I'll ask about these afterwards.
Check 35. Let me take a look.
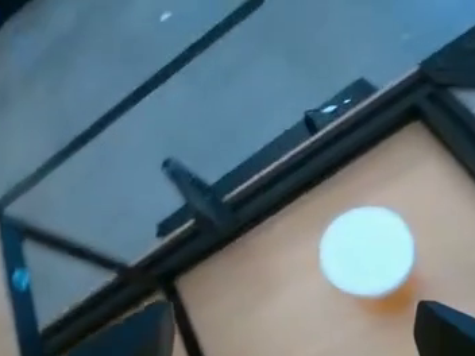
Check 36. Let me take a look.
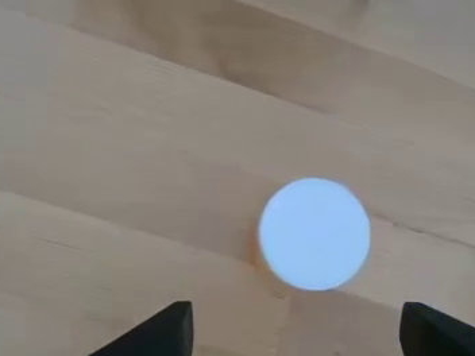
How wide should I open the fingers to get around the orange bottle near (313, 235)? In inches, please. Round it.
2
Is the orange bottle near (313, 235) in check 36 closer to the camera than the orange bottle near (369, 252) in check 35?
yes
